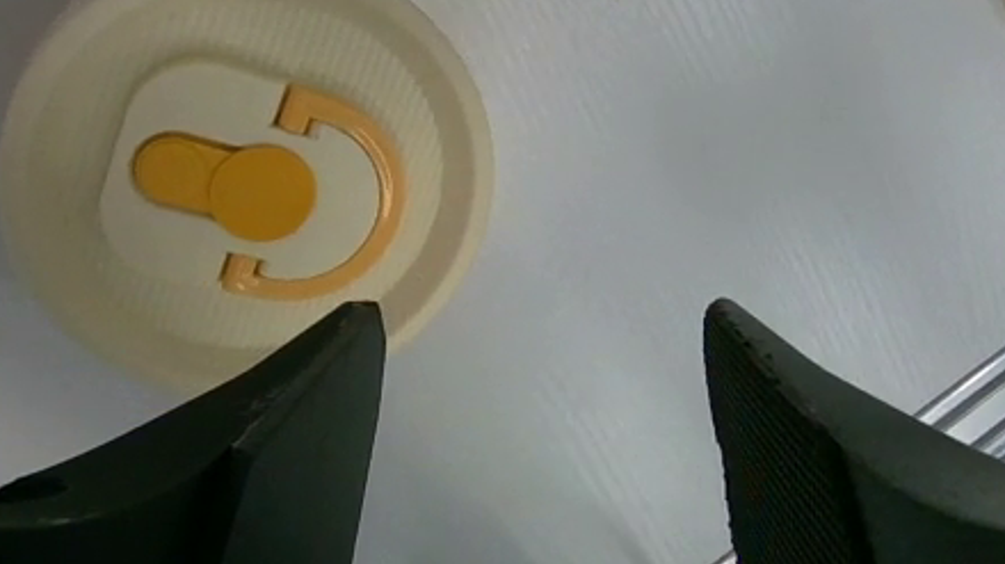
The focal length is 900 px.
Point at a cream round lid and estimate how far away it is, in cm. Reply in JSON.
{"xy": [247, 144], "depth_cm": 21.2}
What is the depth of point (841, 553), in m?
0.080
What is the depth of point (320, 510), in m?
0.112
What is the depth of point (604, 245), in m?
0.328
